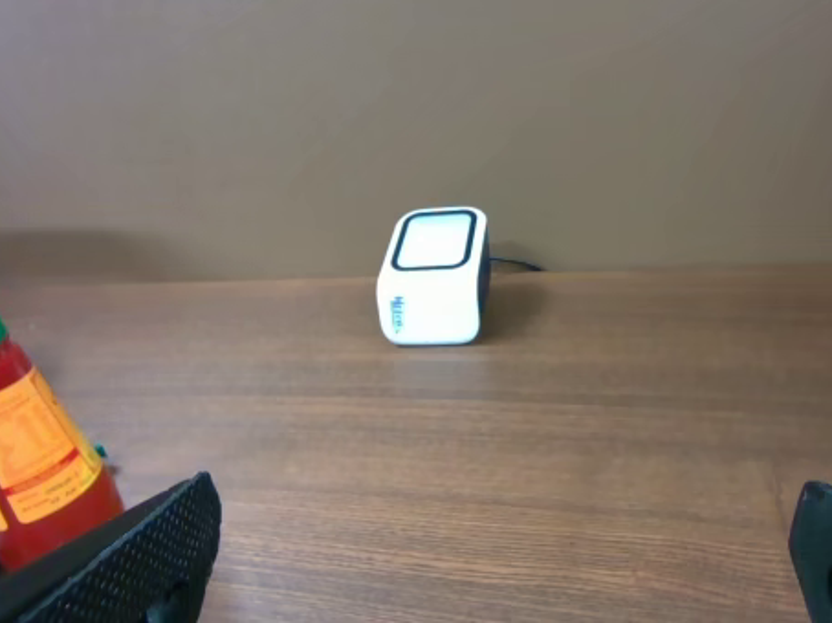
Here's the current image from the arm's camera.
Suppose the bottle @ <32, 479> and the white barcode scanner were shifted, keeping their distances from the camera, so it looked straight through both. Which would be in front, the white barcode scanner or the bottle @ <32, 479>?
[a] the bottle [b] the white barcode scanner

a

Is the bottle @ <32, 479> the wrong answer to 'which is more to the left in this image, the bottle @ <32, 479> or the white barcode scanner?'
[a] no [b] yes

a

Suppose a person claims the bottle @ <32, 479> is farther from the lens than the white barcode scanner. Is that person right or wrong?
[a] wrong [b] right

a

Suppose a tracker confused the two and placed the white barcode scanner at the bottle @ <32, 479>'s location. In the image, is its error toward the left or right?
[a] right [b] left

b

Suppose a haze effect is added that grows stronger toward the bottom of the picture; which of the bottle @ <32, 479> or the white barcode scanner looks hazier?
[a] the bottle [b] the white barcode scanner

a

